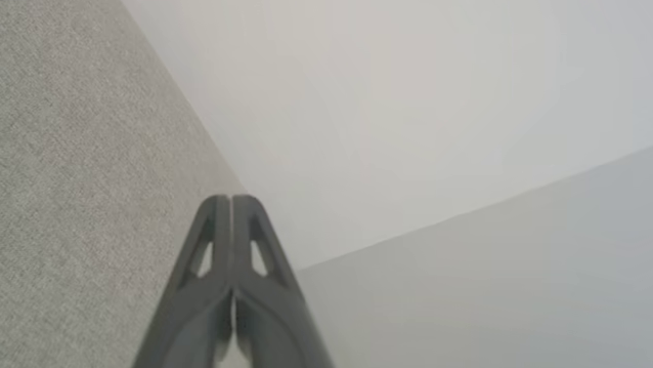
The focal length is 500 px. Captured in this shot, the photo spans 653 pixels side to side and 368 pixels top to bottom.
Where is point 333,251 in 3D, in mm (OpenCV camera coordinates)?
(8, 114, 889)

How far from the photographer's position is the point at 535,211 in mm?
871

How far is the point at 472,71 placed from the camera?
0.693 meters

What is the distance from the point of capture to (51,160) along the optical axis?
9.45 inches

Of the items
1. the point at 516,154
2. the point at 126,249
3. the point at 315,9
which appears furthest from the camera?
the point at 516,154

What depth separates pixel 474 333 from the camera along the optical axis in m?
1.038

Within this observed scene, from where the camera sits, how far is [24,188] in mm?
217

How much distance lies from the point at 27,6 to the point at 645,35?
711mm

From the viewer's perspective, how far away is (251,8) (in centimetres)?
61.3

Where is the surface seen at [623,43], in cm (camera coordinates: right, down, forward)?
(37.3, -17.9, 68.3)

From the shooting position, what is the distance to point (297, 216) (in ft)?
2.748

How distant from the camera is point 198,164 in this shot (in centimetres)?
40.3

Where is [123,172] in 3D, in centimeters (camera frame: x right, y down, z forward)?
(-12.5, -0.6, 29.6)

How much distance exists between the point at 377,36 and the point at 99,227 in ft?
1.596

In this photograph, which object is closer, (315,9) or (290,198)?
(315,9)

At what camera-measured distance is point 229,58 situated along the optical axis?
2.143 ft

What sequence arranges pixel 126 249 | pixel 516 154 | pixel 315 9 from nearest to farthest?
pixel 126 249 → pixel 315 9 → pixel 516 154

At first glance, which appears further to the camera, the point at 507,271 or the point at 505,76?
the point at 507,271

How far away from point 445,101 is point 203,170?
42.3cm

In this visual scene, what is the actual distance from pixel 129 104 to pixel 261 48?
341mm

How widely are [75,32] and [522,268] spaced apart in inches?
33.12

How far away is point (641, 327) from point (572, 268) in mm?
169

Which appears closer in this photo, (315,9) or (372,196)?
(315,9)
